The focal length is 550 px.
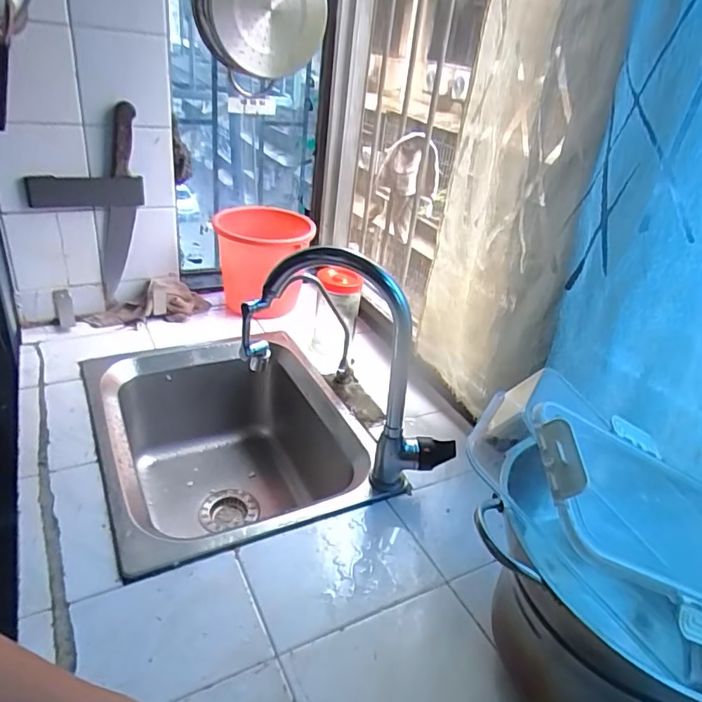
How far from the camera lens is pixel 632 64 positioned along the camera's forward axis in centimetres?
56.0

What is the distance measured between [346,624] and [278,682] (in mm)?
95

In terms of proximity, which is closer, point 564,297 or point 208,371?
point 564,297

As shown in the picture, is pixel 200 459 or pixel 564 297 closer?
pixel 564 297

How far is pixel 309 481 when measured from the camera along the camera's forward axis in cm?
106.1

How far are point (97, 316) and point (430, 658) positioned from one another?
87.2 cm

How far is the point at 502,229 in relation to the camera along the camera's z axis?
2.480 feet

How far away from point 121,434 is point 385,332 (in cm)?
55.0

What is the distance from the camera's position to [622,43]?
571 millimetres

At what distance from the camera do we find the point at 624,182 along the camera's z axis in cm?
61.3

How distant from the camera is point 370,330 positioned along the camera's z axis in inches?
45.38

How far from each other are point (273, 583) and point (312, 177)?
0.97m

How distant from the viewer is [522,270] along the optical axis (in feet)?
2.44

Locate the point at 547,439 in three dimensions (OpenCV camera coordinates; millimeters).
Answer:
(158, 71, 440)

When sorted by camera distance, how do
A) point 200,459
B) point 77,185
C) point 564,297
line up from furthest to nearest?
point 200,459 → point 77,185 → point 564,297

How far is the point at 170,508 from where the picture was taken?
97.4cm

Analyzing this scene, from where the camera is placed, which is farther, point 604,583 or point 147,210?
point 147,210

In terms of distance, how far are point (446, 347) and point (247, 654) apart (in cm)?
55.4

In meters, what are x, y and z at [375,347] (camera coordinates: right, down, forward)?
(0.051, -0.007, 1.158)

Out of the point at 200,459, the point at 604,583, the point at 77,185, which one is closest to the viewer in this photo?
the point at 604,583

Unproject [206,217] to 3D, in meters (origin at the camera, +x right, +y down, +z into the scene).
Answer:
(-0.328, -0.301, 1.236)

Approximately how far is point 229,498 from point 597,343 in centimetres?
68.9

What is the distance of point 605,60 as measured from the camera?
1.931ft
